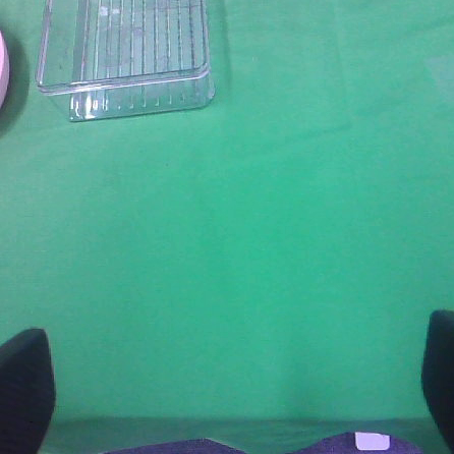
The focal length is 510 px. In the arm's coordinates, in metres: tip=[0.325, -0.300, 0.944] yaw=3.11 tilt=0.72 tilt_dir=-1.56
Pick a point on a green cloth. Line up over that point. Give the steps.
Green cloth: at (233, 267)
Spot straight below the gripper: (231, 392)
Error right in the picture ≈ 0.001 m
Error up in the picture ≈ 0.083 m
Picture right, in the arm's axes = (cos(yaw), sin(yaw)) = (cos(3.11), sin(3.11)) = (-1.000, 0.032)
Picture up, in the arm's axes = (-sin(yaw), cos(yaw)) = (-0.032, -1.000)
Move = error right × picture right + error up × picture up = 0.001 × (-1.000, 0.032) + 0.083 × (-0.032, -1.000) = (-0.004, -0.083) m
Target = tip + move = (0.325, -0.300) + (-0.004, -0.083) = (0.321, -0.383) m
Distance to move = √((-0.004)² + (-0.083)²) = 0.083 m
Lined up already (within 0.02 m)? 0.083 ≥ 0.02, so no
